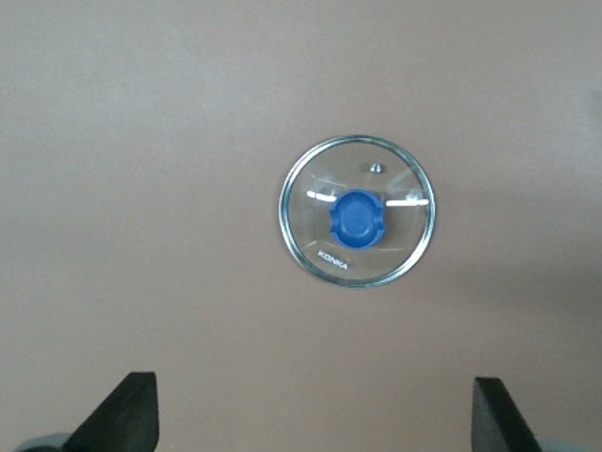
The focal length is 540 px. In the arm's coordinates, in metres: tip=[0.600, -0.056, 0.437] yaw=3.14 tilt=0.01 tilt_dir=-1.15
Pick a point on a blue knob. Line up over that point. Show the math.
Blue knob: pixel (355, 213)
Where the gripper would land: (341, 236)
Error right in the image ≈ 0.015 m
Error up in the image ≈ 0.023 m
Image right, in the arm's axes = (cos(yaw), sin(yaw)) = (cos(3.14), sin(3.14)) = (-1.000, 0.002)
Image up, in the arm's axes = (-sin(yaw), cos(yaw)) = (-0.002, -1.000)
Move = error right × image right + error up × image up = 0.015 × (-1.000, 0.002) + 0.023 × (-0.002, -1.000) = (-0.015, -0.023) m
New position = tip + move = (0.600, -0.056) + (-0.015, -0.023) = (0.585, -0.079) m
Length of the move = √((-0.015)² + (-0.023)²) = 0.027 m
Lined up already (within 0.02 m)? 0.027 ≥ 0.02, so no
